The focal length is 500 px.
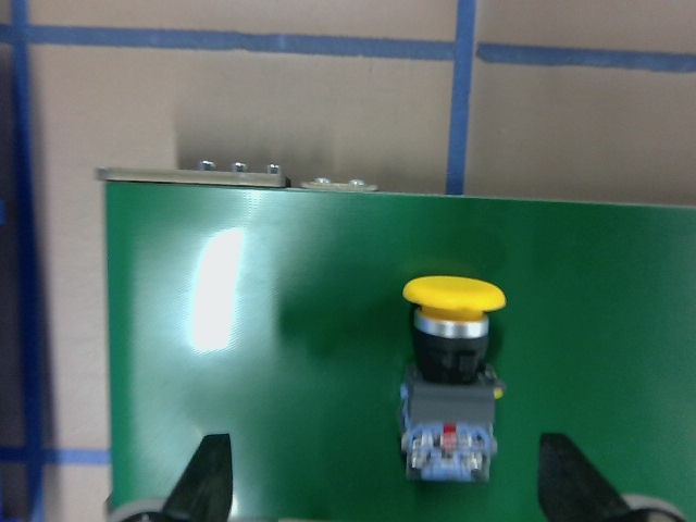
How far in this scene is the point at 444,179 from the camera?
28.3 cm

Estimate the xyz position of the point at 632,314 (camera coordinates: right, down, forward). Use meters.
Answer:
(0.123, 0.023, 0.220)

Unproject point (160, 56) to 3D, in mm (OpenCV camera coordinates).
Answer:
(-104, -113, 275)

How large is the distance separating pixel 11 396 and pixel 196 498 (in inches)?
9.74

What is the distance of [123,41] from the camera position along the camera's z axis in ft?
0.898

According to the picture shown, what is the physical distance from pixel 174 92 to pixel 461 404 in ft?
0.719

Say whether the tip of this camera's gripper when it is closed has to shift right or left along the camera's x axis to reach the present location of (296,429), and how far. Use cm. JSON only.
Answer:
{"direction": "left", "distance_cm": 3.7}

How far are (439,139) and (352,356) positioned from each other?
13.4cm

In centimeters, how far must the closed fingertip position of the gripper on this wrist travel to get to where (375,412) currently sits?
6.4

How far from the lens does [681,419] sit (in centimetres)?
22.4

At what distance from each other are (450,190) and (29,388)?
0.270 m

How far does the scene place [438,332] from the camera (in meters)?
0.209

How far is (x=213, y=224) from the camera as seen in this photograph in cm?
21.4

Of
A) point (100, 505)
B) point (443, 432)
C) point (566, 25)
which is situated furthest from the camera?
point (100, 505)

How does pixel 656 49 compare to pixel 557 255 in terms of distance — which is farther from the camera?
pixel 656 49

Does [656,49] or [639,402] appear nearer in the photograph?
[639,402]

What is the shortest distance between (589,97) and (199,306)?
23.3 centimetres

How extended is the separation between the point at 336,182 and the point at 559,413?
0.162 m

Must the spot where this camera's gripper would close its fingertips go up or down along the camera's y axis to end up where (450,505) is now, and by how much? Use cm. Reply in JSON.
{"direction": "down", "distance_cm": 5.2}

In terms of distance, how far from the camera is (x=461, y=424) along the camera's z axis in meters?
0.210

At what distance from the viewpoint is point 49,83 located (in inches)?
10.87

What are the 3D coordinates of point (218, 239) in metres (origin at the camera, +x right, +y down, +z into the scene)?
(-0.057, -0.010, 0.215)

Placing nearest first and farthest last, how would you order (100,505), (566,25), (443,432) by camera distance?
(443,432), (566,25), (100,505)

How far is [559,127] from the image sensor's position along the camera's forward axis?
0.280 m

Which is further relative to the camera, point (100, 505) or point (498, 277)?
point (100, 505)

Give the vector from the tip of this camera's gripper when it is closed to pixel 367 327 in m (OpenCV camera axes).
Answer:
(-0.005, -0.029, 0.059)

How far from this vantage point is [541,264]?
21.7cm
